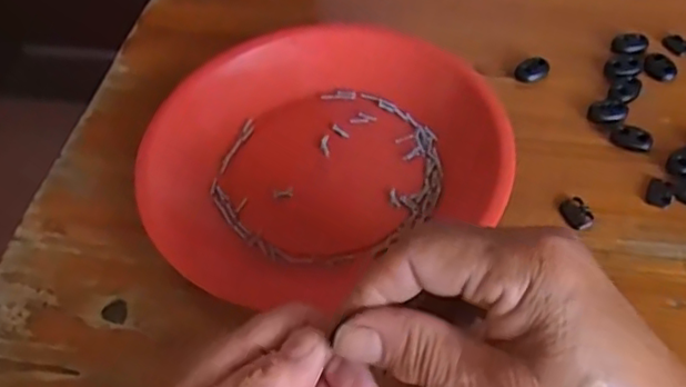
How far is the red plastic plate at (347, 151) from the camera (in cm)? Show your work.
Edges: (135, 167), (514, 167)
Actual span ≈ 21.0 cm
Span in pixels = 514 - 135 = 379 px
Focal length ≈ 670 px
Distance from the camera = focal length · actual span / span in pixels = 670 · 21.0 / 379 = 37.1 cm
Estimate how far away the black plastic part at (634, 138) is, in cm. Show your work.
Edges: (611, 132), (652, 144)
Actual span ≈ 2.4 cm
Span in pixels = √((652 - 611)² + (144 - 132)²) = 43 px
Distance from the camera = focal length · actual span / span in pixels = 670 · 2.4 / 43 = 37.4 cm
